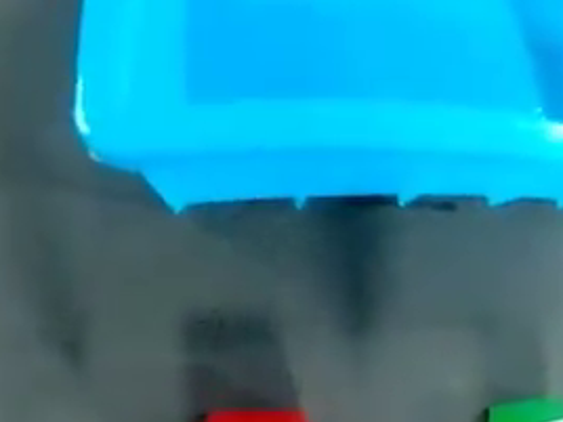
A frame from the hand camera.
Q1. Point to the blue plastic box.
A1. (402, 24)

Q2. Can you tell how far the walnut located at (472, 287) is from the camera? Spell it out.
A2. no walnut in this image

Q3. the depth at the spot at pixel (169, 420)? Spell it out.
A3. one hundred twenty-one millimetres

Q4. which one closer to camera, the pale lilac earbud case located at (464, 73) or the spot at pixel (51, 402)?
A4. pale lilac earbud case not found

